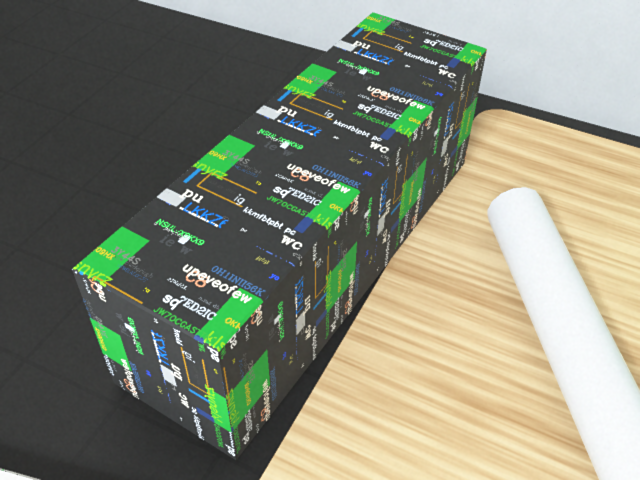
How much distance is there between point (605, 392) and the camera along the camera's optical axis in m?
0.246

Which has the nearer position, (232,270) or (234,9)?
(232,270)

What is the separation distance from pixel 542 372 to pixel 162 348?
0.148 metres

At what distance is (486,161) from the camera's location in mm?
368

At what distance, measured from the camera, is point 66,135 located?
381 millimetres

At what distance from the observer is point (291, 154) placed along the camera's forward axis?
26.6cm

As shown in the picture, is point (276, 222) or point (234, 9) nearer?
point (276, 222)

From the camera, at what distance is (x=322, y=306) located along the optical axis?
0.267m

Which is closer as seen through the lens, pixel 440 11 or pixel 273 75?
pixel 273 75

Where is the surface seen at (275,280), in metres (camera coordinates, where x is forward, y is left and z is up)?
(0.223, 0.014, -0.013)

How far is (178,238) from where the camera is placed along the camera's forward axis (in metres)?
0.236

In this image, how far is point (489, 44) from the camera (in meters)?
0.721

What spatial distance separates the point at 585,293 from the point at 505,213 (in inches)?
2.03

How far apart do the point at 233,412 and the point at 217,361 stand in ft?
0.104

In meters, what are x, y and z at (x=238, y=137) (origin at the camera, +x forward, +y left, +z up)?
(0.272, 0.031, 0.039)

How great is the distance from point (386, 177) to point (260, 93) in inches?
6.36

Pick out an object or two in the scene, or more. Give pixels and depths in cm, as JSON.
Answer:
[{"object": "box", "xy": [281, 229], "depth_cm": 23.9}]

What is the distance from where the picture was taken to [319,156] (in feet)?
0.869
